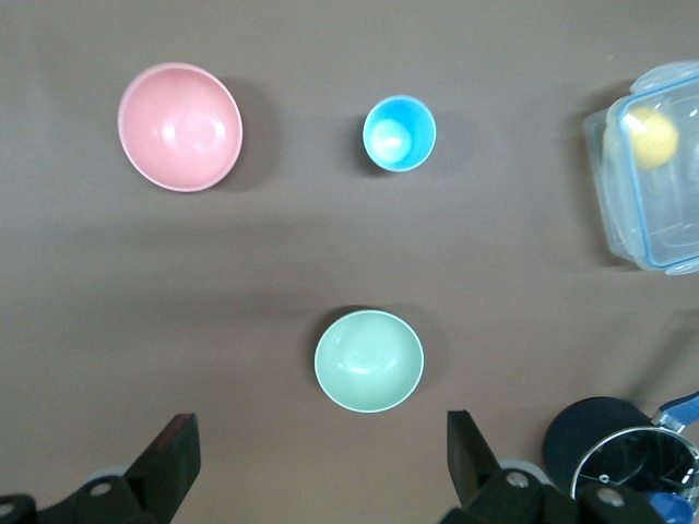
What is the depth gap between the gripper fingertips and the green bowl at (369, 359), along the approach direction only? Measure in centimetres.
39.1

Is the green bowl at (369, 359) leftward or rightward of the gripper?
right

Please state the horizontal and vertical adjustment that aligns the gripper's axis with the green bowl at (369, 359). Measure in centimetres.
right 3.8 and down 11.5

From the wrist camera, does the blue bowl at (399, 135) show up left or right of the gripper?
right

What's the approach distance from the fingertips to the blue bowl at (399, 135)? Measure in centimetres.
36.4

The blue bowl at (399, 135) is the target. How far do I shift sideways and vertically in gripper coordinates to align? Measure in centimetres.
right 7.1 and up 17.2

